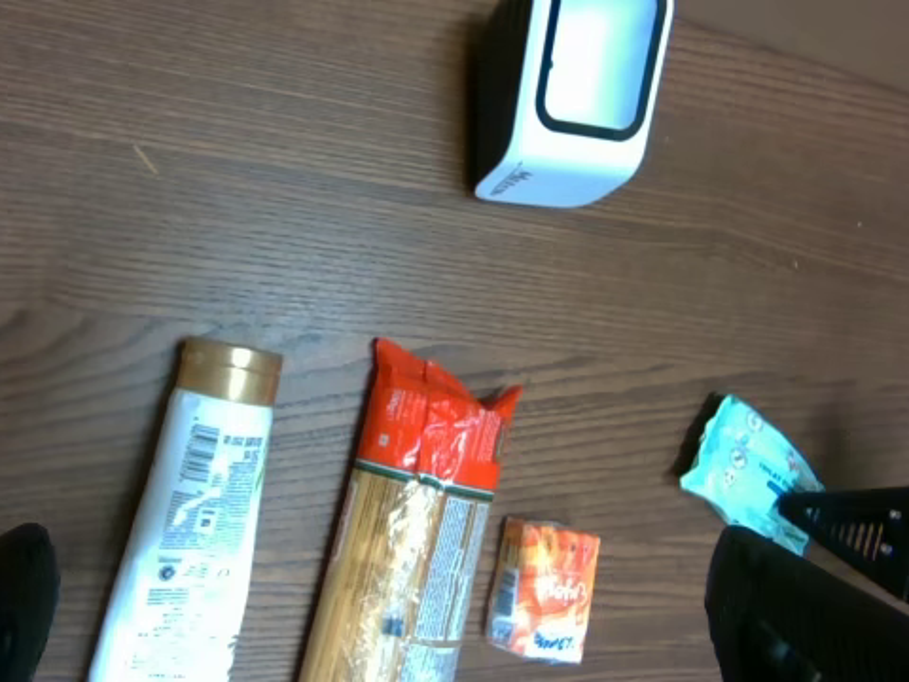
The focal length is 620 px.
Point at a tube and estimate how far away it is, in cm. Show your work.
Pixel: (175, 612)
Opposite edges: (140, 507), (254, 535)
Span in the image = sqrt((254 - 140)**2 + (535 - 507)**2) = 117 px
Actual span ~ 5.5 cm
Depth = focal length * actual span / span in the image = 620 * 5.5 / 117 = 29.1 cm
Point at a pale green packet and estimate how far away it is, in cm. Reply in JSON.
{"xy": [752, 466], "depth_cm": 43.2}
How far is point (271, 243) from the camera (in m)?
0.341
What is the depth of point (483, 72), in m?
0.381
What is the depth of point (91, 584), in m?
0.301
